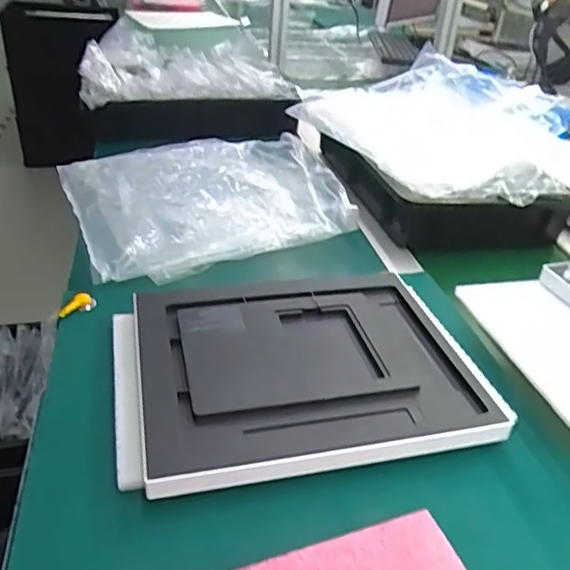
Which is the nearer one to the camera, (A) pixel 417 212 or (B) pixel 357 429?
(B) pixel 357 429

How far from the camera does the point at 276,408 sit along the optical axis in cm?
48.6

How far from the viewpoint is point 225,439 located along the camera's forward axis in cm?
46.5

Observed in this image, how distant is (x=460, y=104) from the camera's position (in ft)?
3.558

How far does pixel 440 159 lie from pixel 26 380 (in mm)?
1009

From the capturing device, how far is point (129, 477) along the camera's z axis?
444 millimetres

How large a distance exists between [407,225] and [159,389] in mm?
427

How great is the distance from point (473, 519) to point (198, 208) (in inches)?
20.11

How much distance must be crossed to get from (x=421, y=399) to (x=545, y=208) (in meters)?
0.416

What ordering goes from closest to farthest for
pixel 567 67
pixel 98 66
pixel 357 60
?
pixel 98 66 → pixel 567 67 → pixel 357 60

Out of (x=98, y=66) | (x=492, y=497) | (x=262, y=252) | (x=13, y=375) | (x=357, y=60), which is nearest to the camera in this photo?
(x=492, y=497)

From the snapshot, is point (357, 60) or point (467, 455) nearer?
point (467, 455)

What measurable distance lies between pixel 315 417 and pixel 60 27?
206.5cm

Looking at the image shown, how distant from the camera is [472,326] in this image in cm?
72.5

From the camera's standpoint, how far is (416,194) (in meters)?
0.776

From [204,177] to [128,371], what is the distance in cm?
45.2

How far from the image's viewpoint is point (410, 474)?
0.474 m

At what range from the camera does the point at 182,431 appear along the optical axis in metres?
0.467

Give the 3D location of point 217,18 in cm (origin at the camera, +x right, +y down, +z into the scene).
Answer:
(-23.9, -94.9, 206.9)

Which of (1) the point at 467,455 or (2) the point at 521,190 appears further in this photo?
(2) the point at 521,190

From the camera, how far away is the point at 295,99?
1.049m

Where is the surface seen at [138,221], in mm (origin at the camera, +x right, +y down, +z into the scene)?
(-197, -86, 780)

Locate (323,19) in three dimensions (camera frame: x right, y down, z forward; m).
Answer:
(0.153, -1.054, 2.305)
